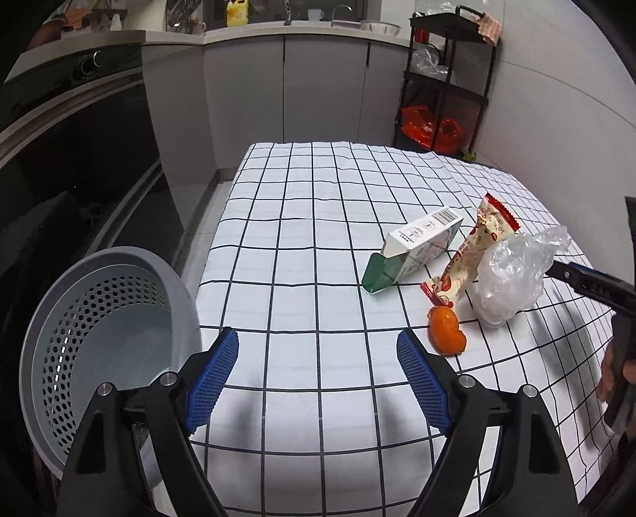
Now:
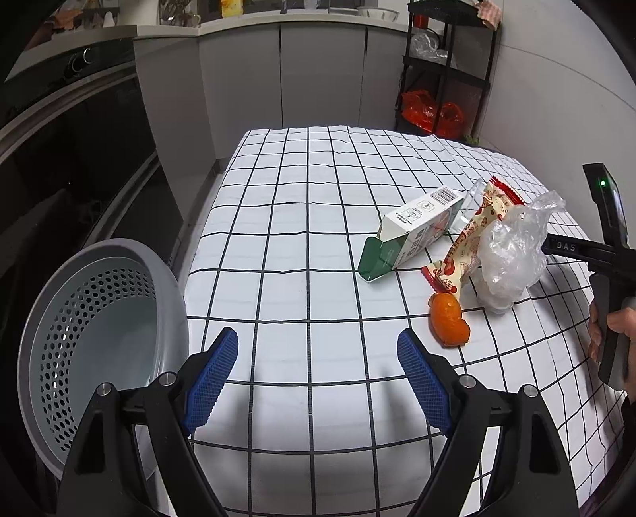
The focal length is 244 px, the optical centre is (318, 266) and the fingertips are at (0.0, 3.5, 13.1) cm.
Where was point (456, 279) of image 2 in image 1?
[453, 294]
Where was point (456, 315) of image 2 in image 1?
[453, 326]
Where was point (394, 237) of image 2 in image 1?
[396, 254]
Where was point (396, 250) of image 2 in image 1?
[397, 265]
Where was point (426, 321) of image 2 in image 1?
[425, 332]
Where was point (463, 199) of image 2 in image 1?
[462, 219]
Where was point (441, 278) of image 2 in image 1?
[438, 294]
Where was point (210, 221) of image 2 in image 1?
[220, 233]
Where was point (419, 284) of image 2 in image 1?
[418, 298]
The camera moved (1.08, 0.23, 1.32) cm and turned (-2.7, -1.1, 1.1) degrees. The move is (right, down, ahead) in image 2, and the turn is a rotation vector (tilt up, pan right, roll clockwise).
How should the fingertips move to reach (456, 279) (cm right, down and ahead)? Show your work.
Same point in image 1: (453, 294)
Lens distortion: too large to triangulate
Depth by eye ≈ 18.5 cm
Right of the camera ≈ 11.8 cm
Down from the camera ≈ 1.1 cm
Offset = (right, down, depth) - fingertips = (11.8, 1.1, 18.5) - (0.0, 3.5, 13.1) = (11.8, -2.4, 5.4) cm
Between the fingers? no
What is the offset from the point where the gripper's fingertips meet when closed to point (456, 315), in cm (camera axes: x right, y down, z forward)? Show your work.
Same point in image 1: (453, 326)
Lens distortion: too large to triangulate
Depth by eye ≈ 15.7 cm
Right of the camera ≈ 10.2 cm
Down from the camera ≈ 3.6 cm
Offset = (right, down, depth) - fingertips = (10.2, 3.6, 15.7) - (0.0, 3.5, 13.1) = (10.2, 0.1, 2.6) cm
Between the fingers? no
